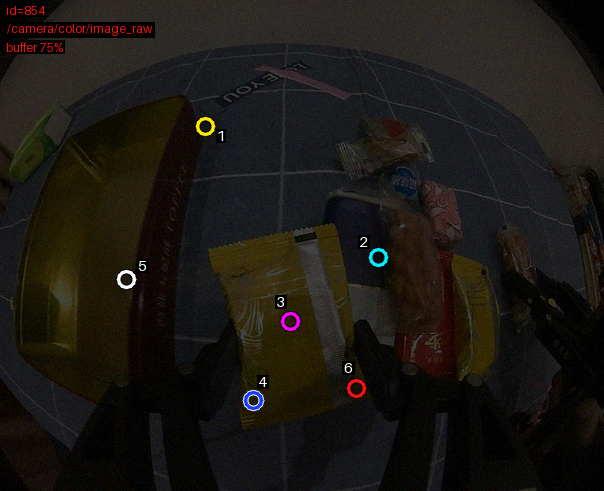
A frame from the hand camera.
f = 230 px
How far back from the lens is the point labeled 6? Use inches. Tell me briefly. I'd say 3.9 inches.
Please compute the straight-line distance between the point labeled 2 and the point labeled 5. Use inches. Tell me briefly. Approximately 7.3 inches.
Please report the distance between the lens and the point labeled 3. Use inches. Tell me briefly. It's roughly 4.0 inches from the lens.
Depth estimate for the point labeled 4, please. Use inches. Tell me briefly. Close to 3.7 inches.
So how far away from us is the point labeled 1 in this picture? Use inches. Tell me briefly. Estimated at 7.5 inches.
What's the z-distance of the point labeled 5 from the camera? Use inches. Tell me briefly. It's about 5.7 inches away.
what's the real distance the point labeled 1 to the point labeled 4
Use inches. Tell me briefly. They're about 9.2 inches apart.
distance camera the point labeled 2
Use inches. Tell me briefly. It's roughly 5.4 inches from the lens.
